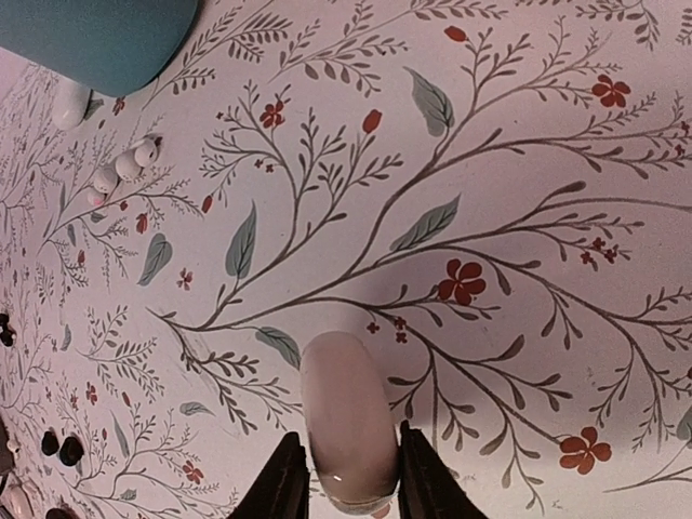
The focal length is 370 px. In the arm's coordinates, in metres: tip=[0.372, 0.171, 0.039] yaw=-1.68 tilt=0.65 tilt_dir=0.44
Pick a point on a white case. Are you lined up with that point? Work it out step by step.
White case: at (344, 411)
Spot straight below the gripper: (352, 445)
Gap right in the image ≈ 0.000 m
Gap up in the image ≈ 0.011 m
Image right, in the arm's axes = (cos(yaw), sin(yaw)) = (cos(-1.68), sin(-1.68)) = (-0.109, -0.994)
Image up, in the arm's axes = (-sin(yaw), cos(yaw)) = (0.994, -0.109)
Move = gap right * image right + gap up * image up = 0.000 * (-0.109, -0.994) + 0.011 * (0.994, -0.109) = (0.011, -0.001) m
Target = tip + move = (0.372, 0.171) + (0.011, -0.001) = (0.383, 0.170) m
Length of the move = sqrt(0.011^2 + (-0.001)^2) = 0.011 m
Lined up (within 0.02 m)? 0.011 < 0.02, so yes
